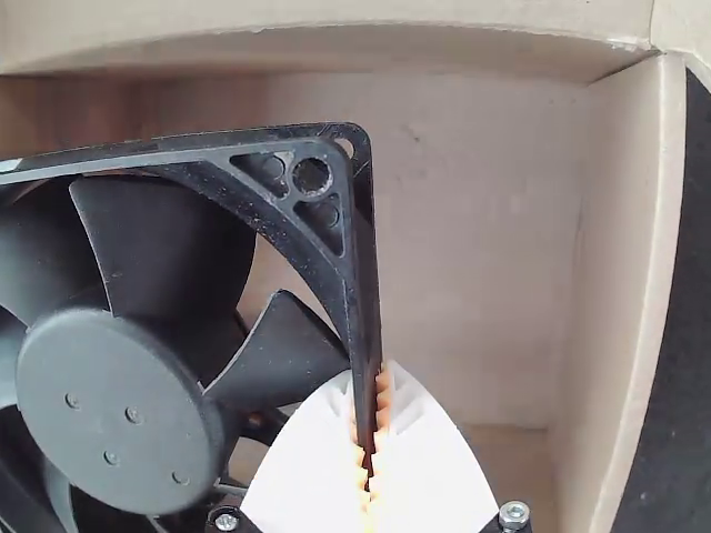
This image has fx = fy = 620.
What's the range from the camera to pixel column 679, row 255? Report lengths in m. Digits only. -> 0.19
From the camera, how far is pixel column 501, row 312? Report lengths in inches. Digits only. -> 8
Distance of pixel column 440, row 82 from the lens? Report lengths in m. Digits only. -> 0.19
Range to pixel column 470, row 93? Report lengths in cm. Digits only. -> 19
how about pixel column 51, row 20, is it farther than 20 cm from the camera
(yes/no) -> No.
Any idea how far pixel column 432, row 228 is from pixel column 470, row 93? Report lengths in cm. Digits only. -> 5
